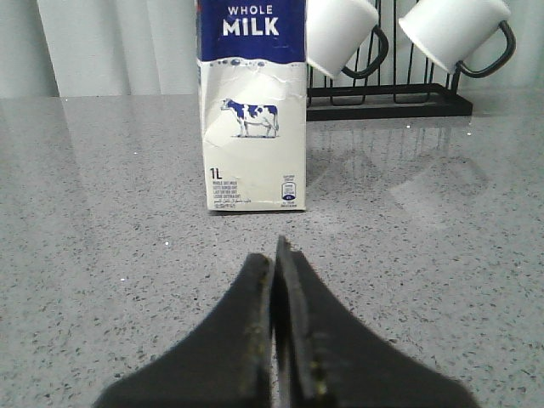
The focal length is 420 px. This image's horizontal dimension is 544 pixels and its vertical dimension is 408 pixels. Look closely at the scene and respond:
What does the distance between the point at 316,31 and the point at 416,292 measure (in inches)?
12.59

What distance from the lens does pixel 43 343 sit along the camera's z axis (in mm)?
209

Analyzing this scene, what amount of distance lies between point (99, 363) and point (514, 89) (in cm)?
68.9

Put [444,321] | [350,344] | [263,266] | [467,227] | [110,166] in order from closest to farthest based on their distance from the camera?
[350,344] < [263,266] < [444,321] < [467,227] < [110,166]

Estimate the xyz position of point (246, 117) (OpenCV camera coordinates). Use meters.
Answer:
(-0.018, -0.047, 0.286)

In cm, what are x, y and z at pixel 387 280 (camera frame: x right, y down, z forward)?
(6.6, 5.4, 24.3)

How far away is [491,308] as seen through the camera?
22.1cm

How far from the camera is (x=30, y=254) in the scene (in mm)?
282

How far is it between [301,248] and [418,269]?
73 millimetres

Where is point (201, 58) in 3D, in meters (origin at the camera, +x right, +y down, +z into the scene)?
(-0.046, -0.083, 0.272)

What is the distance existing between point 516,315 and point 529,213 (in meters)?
0.121

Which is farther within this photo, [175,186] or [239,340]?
[175,186]

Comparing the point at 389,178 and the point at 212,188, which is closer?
the point at 212,188

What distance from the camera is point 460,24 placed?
458 millimetres

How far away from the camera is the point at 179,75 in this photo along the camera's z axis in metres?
0.684

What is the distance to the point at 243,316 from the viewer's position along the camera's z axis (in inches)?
3.08

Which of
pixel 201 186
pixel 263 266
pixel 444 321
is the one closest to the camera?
pixel 263 266

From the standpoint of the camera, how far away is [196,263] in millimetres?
266

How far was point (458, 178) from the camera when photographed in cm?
36.9

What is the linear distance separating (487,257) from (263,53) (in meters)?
0.190

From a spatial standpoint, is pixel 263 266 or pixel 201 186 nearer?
pixel 263 266

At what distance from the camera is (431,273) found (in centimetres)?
24.8

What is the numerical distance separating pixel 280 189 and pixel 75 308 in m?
0.153
